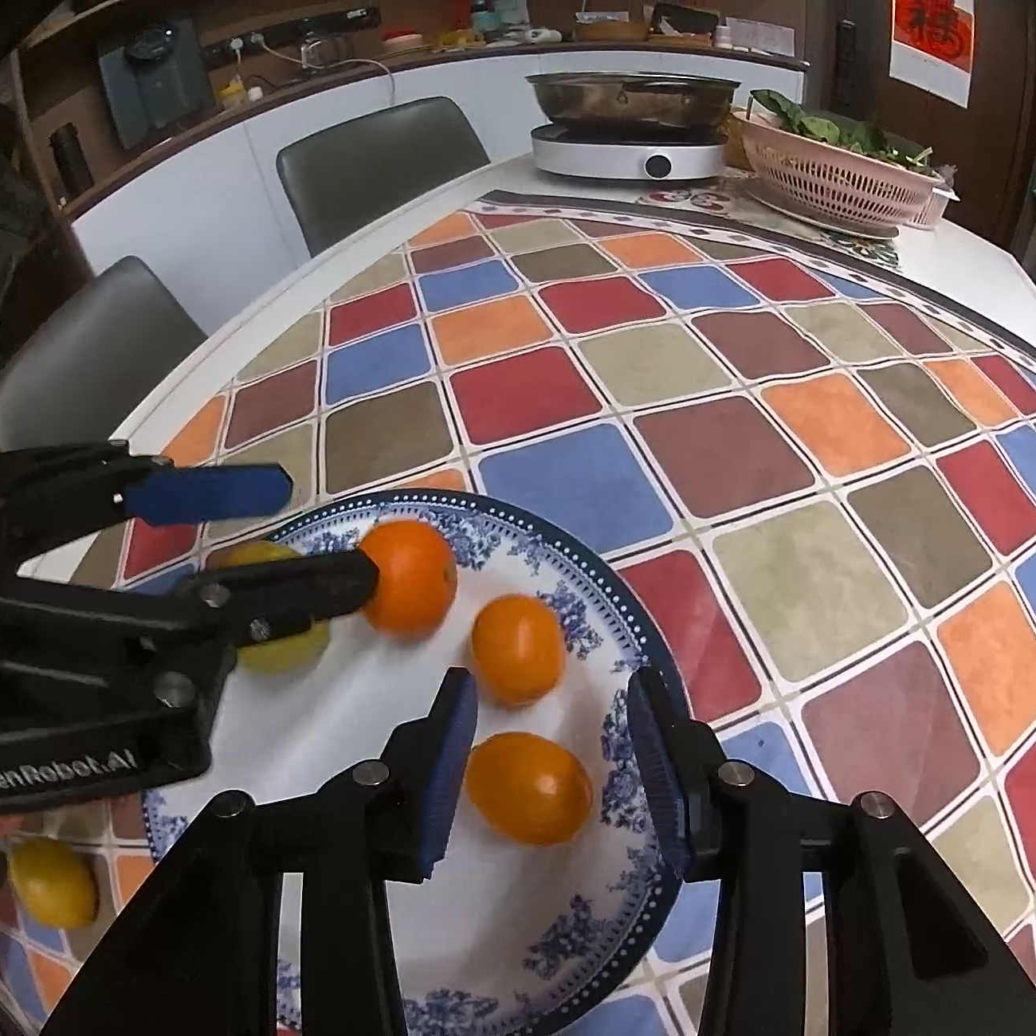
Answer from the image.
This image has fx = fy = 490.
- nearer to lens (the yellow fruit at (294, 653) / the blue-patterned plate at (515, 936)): the blue-patterned plate
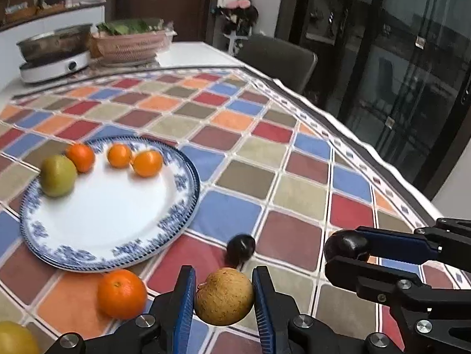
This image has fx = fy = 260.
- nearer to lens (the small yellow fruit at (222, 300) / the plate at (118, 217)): the small yellow fruit
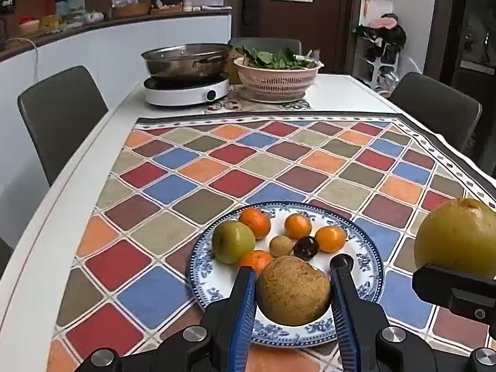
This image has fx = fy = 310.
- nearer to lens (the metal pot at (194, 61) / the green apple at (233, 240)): the green apple
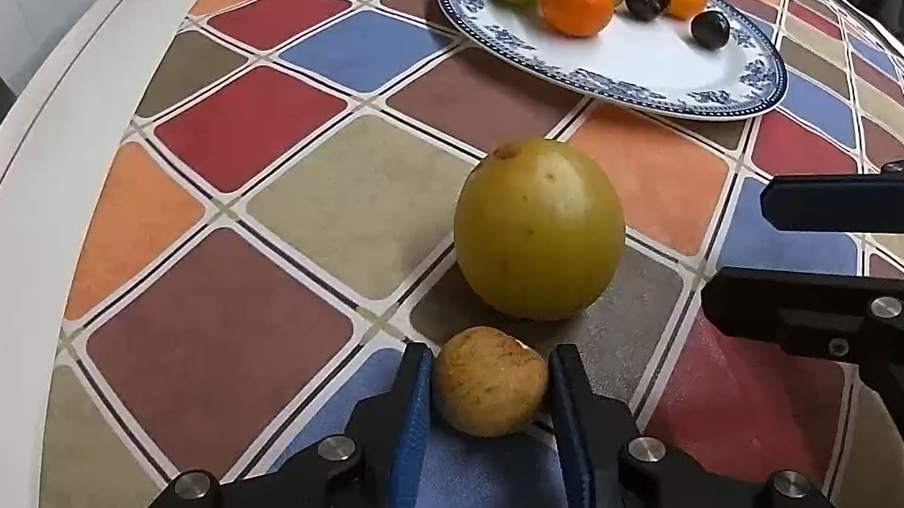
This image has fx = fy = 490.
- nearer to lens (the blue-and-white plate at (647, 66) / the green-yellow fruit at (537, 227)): the green-yellow fruit
